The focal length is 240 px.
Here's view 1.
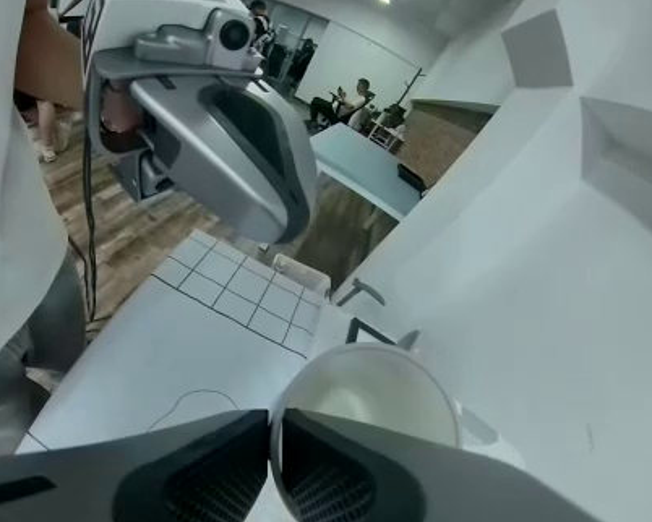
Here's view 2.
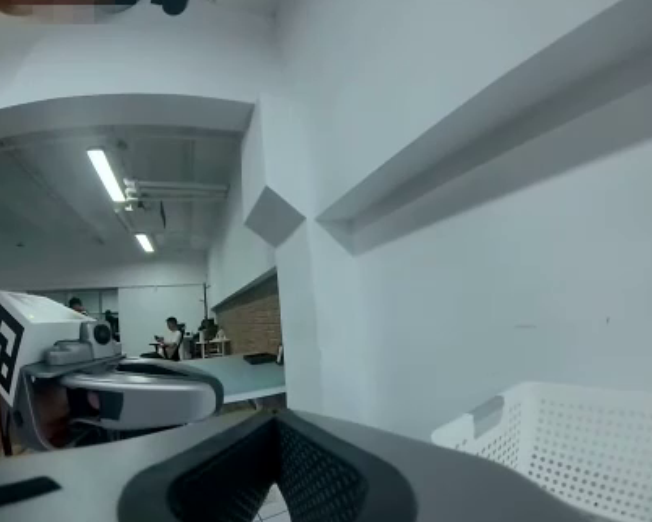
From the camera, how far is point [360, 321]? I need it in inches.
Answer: 37.3 inches.
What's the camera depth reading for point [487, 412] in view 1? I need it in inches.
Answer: 18.1 inches.
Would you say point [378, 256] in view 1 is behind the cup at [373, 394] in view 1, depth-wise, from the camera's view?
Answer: Yes.
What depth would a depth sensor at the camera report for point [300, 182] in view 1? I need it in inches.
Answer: 4.1 inches.
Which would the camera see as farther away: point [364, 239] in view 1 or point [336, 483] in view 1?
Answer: Point [364, 239] in view 1.
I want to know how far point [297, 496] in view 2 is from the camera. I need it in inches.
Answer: 2.9 inches.
